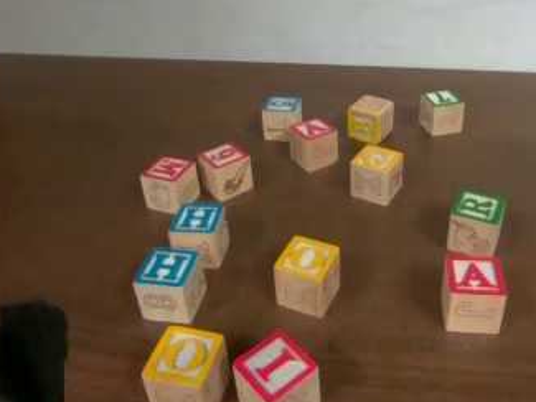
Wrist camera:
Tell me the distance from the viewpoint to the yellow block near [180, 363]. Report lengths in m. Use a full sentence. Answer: The z-distance from the camera to the yellow block near [180, 363] is 0.251 m.
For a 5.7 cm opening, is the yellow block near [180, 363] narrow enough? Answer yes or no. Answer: yes
